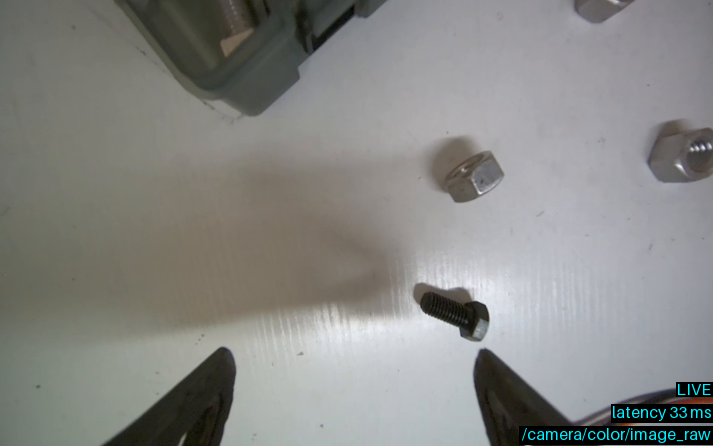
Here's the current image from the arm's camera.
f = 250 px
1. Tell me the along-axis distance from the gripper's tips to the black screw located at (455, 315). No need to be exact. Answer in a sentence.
To be level with the black screw located at (455, 315), the gripper must still advance 0.03 m.
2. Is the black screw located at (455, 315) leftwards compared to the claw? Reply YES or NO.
NO
